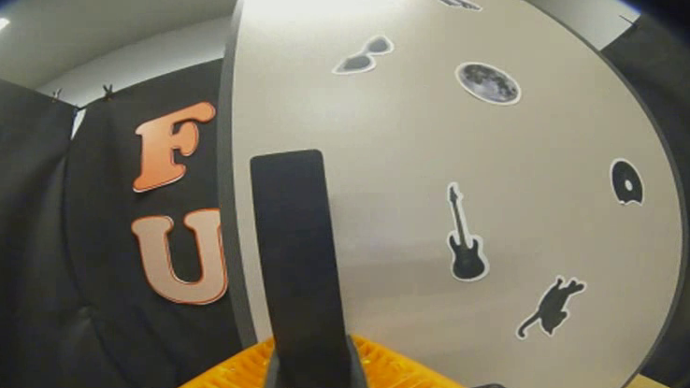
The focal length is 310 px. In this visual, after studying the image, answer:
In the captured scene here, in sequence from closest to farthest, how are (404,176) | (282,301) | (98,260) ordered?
(282,301), (404,176), (98,260)

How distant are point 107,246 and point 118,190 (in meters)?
0.130

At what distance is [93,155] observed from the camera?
45.3 cm

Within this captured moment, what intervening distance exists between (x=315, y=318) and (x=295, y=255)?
1.24 inches

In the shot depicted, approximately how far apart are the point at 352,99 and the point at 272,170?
8.8 cm

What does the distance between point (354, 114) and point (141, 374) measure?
24.85 inches

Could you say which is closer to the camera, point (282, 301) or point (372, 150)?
point (282, 301)

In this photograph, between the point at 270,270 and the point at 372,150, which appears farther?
the point at 372,150

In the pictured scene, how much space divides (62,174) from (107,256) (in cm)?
23.4

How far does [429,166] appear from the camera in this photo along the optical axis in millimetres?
175

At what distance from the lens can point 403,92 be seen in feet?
0.627

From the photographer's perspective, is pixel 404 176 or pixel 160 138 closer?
pixel 404 176

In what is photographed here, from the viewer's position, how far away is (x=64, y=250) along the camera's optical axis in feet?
1.243

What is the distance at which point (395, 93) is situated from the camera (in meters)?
0.190

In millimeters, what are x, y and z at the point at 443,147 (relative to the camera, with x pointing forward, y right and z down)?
(181, 63, -34)

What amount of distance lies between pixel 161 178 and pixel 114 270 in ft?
0.745

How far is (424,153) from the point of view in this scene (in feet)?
0.582

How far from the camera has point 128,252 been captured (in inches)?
17.52

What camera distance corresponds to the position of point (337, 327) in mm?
114

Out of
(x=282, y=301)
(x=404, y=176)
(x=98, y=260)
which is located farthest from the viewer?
(x=98, y=260)

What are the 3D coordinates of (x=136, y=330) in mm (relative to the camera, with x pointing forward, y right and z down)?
(401, -388, 285)

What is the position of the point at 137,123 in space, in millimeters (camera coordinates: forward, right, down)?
(508, -433, -185)

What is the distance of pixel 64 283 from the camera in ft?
1.172
